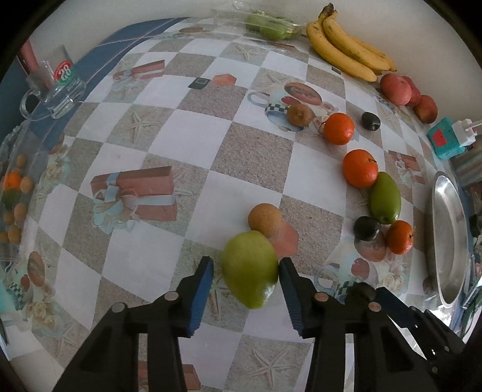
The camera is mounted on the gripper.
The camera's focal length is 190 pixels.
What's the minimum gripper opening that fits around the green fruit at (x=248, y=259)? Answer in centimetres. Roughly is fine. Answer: roughly 4 cm
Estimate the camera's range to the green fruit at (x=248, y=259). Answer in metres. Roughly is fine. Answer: Depth: 0.11 m.
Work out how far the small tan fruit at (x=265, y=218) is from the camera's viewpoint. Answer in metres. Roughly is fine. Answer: Somewhere near 0.13 m.
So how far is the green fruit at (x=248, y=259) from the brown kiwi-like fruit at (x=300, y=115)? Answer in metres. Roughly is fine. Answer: Looks like 0.15 m.
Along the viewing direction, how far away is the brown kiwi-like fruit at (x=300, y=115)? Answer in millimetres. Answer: I'd estimate 163 mm.
